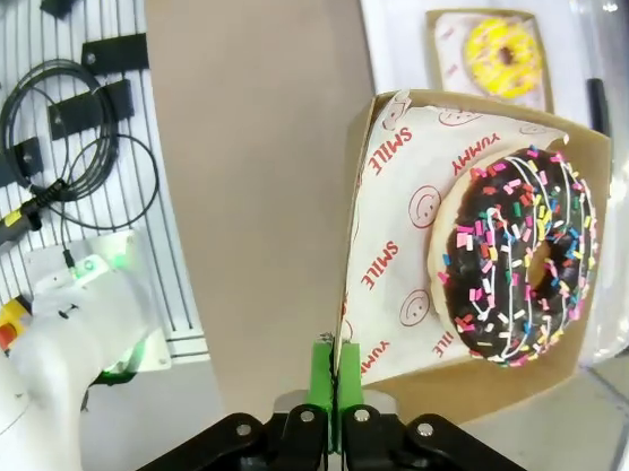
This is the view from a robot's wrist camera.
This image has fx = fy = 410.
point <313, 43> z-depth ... 41.5 cm
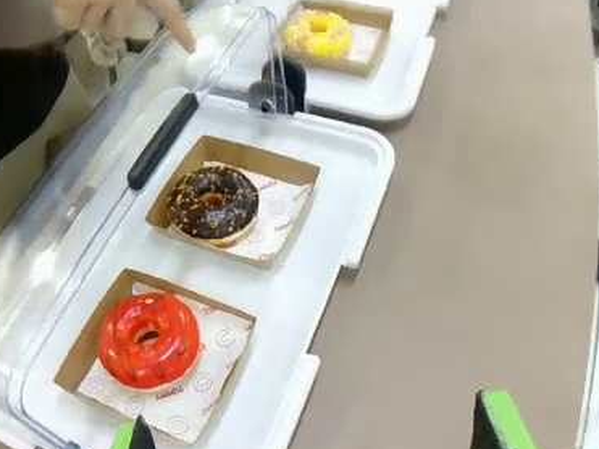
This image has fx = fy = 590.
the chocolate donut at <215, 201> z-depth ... 58.7 cm
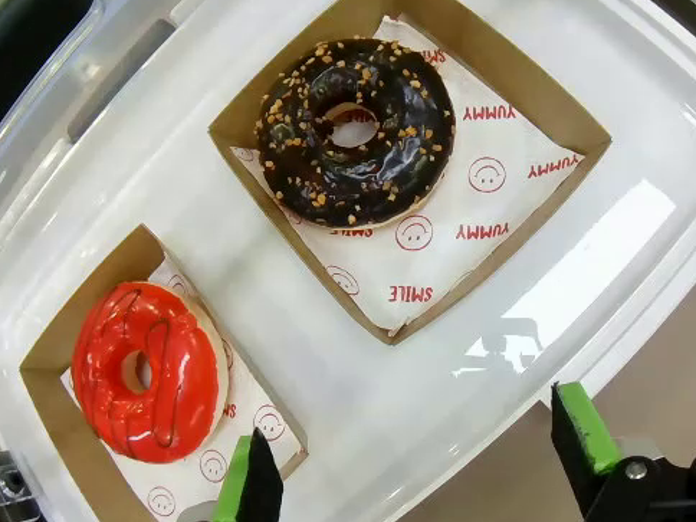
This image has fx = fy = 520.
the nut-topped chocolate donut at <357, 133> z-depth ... 23.6 cm
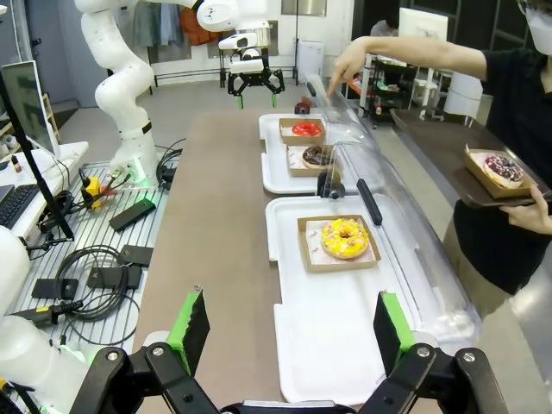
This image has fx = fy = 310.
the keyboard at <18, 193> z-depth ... 85.4 cm
